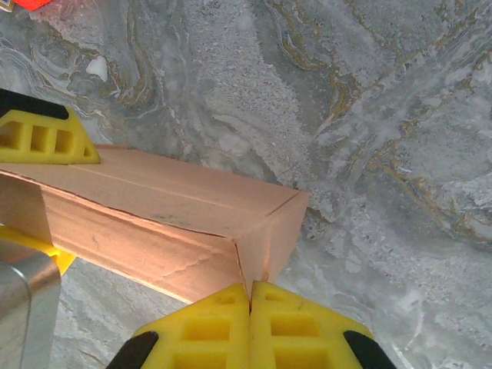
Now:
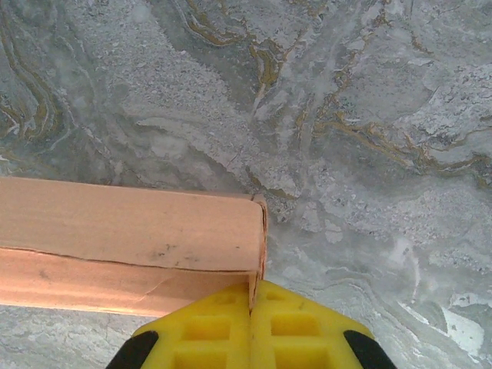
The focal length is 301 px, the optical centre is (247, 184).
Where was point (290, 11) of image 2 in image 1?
[378, 54]
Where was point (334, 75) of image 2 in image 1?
[400, 124]
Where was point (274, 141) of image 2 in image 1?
[325, 167]
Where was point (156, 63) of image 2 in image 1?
[244, 69]
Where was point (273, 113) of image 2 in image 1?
[333, 142]
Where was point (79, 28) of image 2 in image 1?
[190, 22]
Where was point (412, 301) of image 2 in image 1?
[405, 348]
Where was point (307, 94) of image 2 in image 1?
[369, 134]
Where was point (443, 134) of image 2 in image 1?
[490, 210]
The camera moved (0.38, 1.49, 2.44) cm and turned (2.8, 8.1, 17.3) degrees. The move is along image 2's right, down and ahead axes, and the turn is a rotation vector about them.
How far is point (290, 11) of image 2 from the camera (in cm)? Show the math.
Match in image 1: (378, 54)
Lens distortion: small
Without the rotation = (378, 54) rotated by (-2.8, -8.1, -17.3) degrees = (290, 51)
Parallax in y = 51 - 11 = 40 px
Pixels from centre = 51 - 184 = -133 px
Depth = (focal length · move down - pixels from centre · move ahead) / parallax = (301 · 1.49 - (-133) · 2.44) / 40 = (448.49 - (-324.52)) / 40 = 773.01 / 40 = 19.3 cm
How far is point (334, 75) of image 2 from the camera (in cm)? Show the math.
Match in image 1: (400, 124)
Lens distortion: small
Without the rotation = (400, 124) rotated by (-2.8, -8.1, -17.3) degrees = (328, 108)
Parallax in y = 108 - 75 = 33 px
Pixels from centre = 108 - 184 = -76 px
Depth = (focal length · move down - pixels from centre · move ahead) / parallax = (301 · 1.49 - (-76) · 2.44) / 33 = (448.49 - (-185.44)) / 33 = 633.93 / 33 = 19.2 cm
